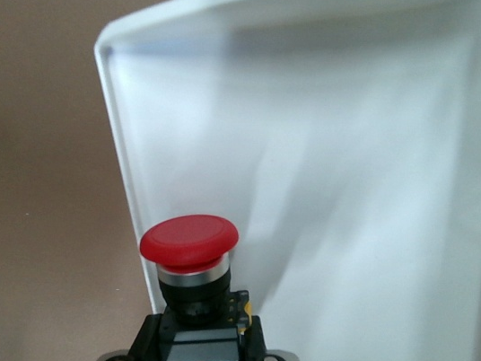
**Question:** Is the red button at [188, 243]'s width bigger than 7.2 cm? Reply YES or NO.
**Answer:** NO

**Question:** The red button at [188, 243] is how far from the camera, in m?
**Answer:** 0.135

